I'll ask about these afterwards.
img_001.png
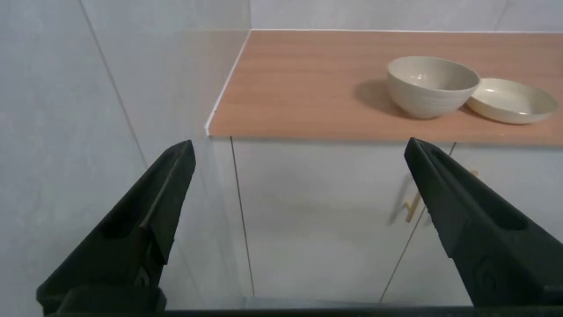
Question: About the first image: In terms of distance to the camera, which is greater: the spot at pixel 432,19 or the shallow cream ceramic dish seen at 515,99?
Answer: The spot at pixel 432,19.

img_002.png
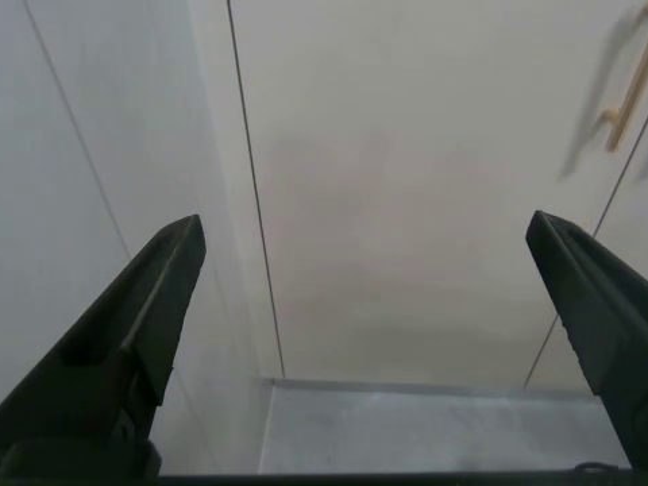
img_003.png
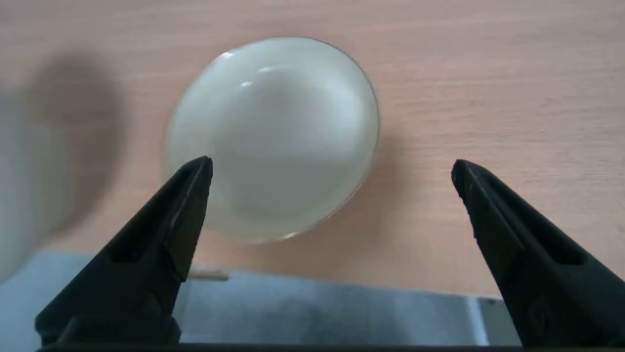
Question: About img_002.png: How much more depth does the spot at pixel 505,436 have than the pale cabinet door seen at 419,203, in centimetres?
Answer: 25.9 cm.

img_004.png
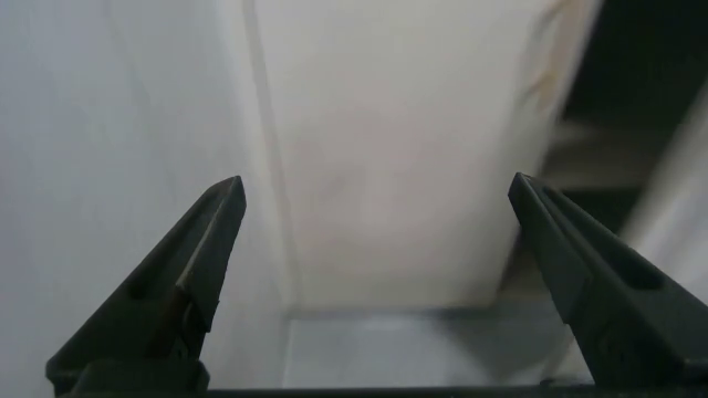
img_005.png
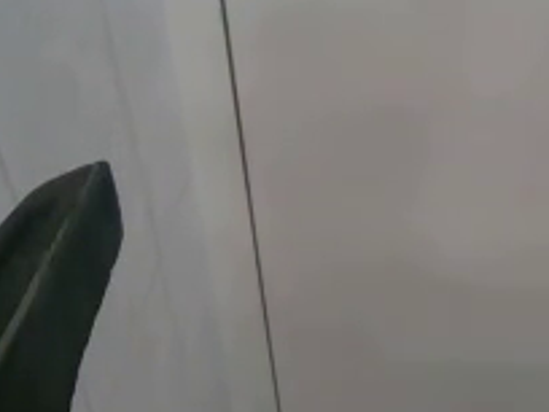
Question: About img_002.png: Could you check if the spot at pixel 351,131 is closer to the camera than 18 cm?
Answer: Nope.

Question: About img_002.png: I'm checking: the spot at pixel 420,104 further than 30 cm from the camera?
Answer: Yep.

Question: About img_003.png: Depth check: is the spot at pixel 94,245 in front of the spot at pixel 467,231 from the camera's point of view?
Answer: Nope.

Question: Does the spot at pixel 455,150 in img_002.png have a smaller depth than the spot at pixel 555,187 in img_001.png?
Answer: Yep.

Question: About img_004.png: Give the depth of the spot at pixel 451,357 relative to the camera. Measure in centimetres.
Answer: 76.7 cm.

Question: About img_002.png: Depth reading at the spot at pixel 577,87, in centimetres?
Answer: 39.2 cm.

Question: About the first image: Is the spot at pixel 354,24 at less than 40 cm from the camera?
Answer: Nope.

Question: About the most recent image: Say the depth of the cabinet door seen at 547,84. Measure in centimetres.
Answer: 49.0 cm.

